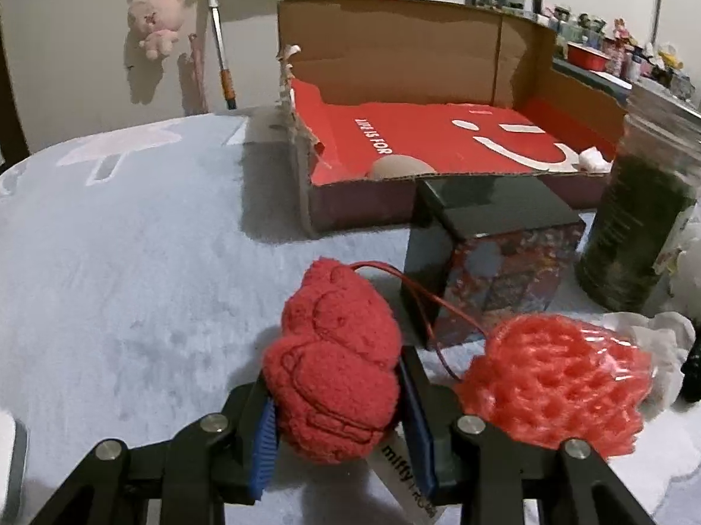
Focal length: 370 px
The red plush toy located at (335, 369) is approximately 37 mm in width.
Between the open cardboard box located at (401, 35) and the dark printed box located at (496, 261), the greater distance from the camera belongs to the open cardboard box.
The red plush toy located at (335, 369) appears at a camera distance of 91 mm.
